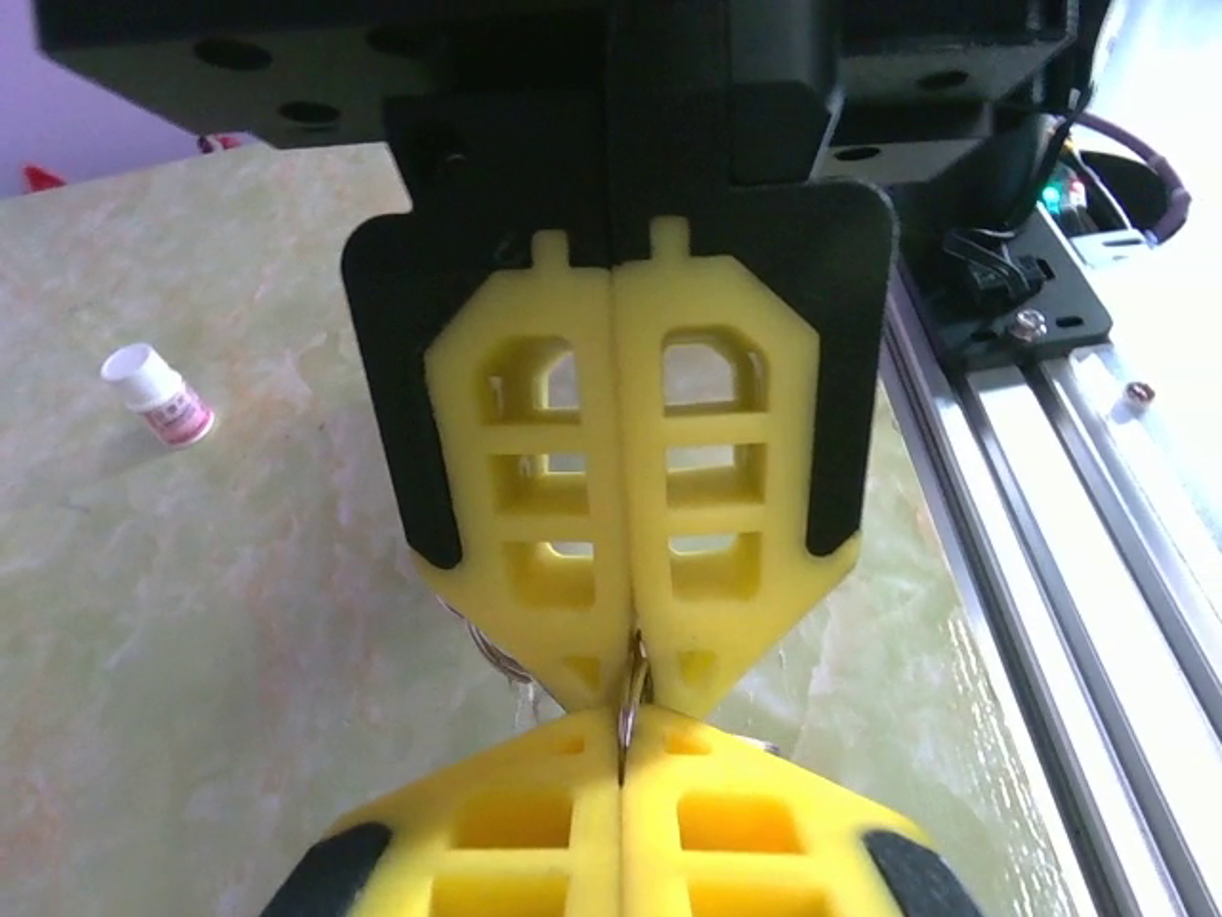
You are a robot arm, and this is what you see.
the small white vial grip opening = 2.6 cm
